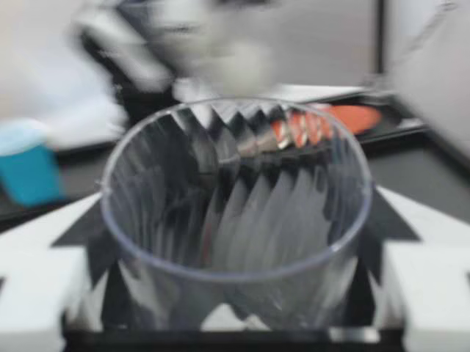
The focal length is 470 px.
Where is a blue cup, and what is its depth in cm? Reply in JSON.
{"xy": [30, 179], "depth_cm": 67.5}
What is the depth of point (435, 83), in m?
0.77
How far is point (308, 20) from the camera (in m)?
0.92
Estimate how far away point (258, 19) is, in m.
0.95
